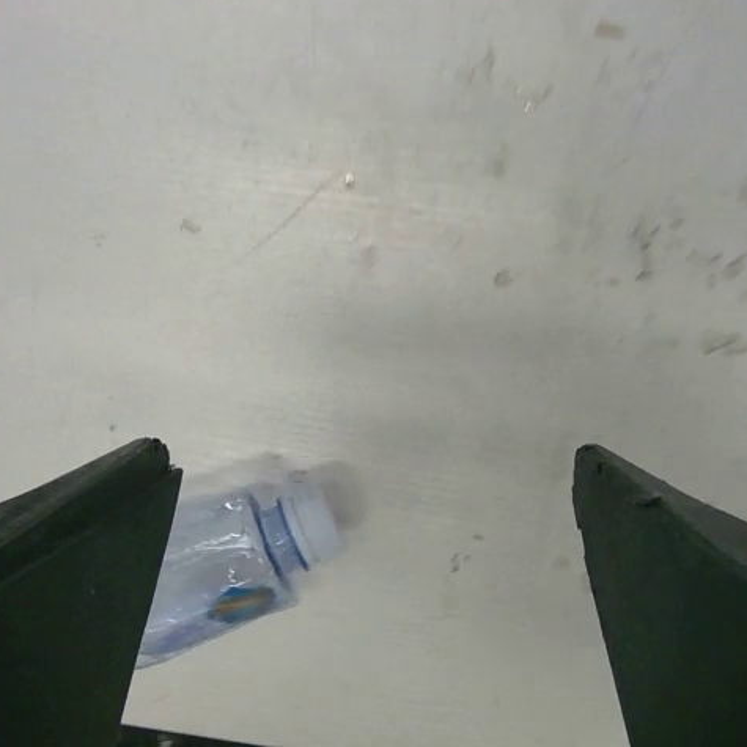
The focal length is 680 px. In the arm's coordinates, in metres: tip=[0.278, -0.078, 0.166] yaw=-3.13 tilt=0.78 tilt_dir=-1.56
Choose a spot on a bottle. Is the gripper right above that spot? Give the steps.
Bottle: pixel (255, 535)
Going straight down, the gripper lands at: (383, 380)
Offset right in the image ≈ -0.051 m
Offset up in the image ≈ -0.058 m
Image right, in the arm's axes = (cos(yaw), sin(yaw)) = (cos(-3.13), sin(-3.13)) = (-1.000, -0.012)
Image up, in the arm's axes = (-sin(yaw), cos(yaw)) = (0.012, -1.000)
Move = offset right * image right + offset up * image up = -0.051 * (-1.000, -0.012) + (-0.058) * (0.012, -1.000) = (0.050, 0.059) m
New position = tip + move = (0.278, -0.078) + (0.050, 0.059) = (0.328, -0.019) m
Length of the move = sqrt(0.050^2 + 0.059^2) = 0.077 m
Lined up (within 0.02 m)? 0.077 >= 0.02, so no
